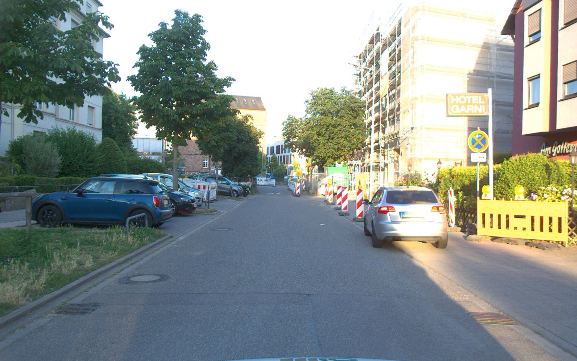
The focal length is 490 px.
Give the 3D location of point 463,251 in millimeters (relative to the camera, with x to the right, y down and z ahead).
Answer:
(3943, 1628, 11204)

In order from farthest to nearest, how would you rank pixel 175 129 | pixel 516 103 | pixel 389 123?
1. pixel 389 123
2. pixel 516 103
3. pixel 175 129

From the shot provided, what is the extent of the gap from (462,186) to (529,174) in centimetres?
797

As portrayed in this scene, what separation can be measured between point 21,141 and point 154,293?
25785 mm

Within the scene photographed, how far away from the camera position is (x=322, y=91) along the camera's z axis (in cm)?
5014

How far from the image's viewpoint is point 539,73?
70.6 ft

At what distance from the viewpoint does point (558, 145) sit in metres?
22.0

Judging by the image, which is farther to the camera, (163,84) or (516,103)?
(516,103)

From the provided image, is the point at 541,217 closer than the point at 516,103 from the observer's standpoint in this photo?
Yes

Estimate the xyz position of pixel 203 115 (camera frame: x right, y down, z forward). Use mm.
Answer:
(-3977, -2608, 21507)

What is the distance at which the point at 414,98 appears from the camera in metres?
34.0

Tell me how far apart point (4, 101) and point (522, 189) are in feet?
44.6

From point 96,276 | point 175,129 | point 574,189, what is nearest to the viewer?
point 96,276

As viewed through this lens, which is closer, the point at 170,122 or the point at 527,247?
the point at 527,247

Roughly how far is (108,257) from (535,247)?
9.79 meters

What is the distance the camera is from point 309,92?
1973 inches

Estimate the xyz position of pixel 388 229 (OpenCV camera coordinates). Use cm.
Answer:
(214, 112, 1087)

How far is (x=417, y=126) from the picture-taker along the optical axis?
1334 inches

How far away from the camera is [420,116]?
3391 centimetres

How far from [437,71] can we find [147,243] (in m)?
28.9

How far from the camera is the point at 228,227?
16102mm

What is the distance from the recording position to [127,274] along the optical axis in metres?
8.16

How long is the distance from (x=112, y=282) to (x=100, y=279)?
0.71 feet
